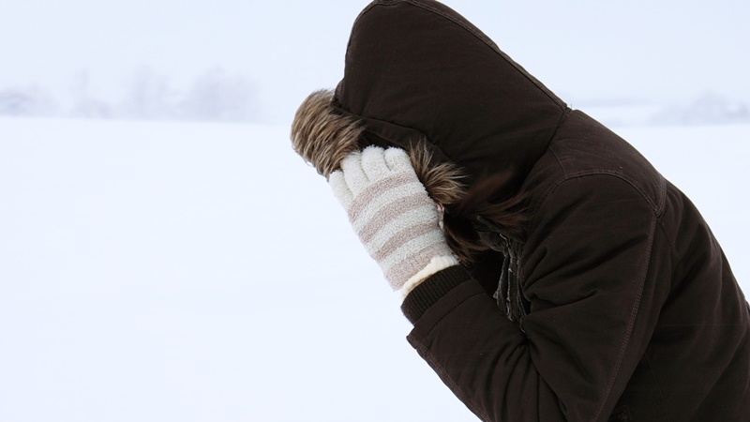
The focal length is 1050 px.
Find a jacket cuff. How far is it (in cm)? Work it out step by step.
Position in the image: (432, 291)
Endpoints: (403, 312), (463, 267)
Size in the image = sqrt((463 - 403)**2 + (312 - 267)**2) = 75 px
Real size ~ 8.3 cm
Distance = focal length * real size / size in the image = 1050 * 8.3 / 75 = 116.2 cm
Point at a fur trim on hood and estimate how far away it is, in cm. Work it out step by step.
Position in the image: (435, 174)
Endpoints: (296, 114), (517, 233)
Size in the image = sqrt((517 - 296)**2 + (233 - 114)**2) = 251 px
Real size ~ 28.7 cm
Distance = focal length * real size / size in the image = 1050 * 28.7 / 251 = 120.1 cm
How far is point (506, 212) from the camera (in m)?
1.136
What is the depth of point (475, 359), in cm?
113.5
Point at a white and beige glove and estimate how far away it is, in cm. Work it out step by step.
Position in the image: (392, 216)
Endpoints: (356, 152), (426, 278)
Size in the image = sqrt((426 - 356)**2 + (278 - 152)**2) = 144 px
Real size ~ 16.1 cm
Distance = focal length * real size / size in the image = 1050 * 16.1 / 144 = 117.4 cm
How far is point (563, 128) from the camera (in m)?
1.174
